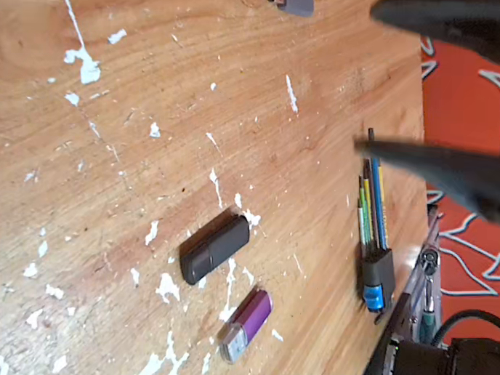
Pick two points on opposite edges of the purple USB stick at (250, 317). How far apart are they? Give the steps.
True size ≈ 4.7 cm
Edge pixels: (222, 357), (267, 294)
Apparent size = √((267 - 222)² + (357 - 294)²) = 77 px
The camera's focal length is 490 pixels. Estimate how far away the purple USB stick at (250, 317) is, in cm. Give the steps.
Depth = focal length · true size / apparent size = 490 · 4.7 / 77 = 29.9 cm
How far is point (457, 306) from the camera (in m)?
0.864
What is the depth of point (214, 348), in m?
0.278
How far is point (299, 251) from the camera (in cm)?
36.7
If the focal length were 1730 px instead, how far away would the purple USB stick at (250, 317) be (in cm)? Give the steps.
Depth = focal length · true size / apparent size = 1730 · 4.7 / 77 = 105.6 cm
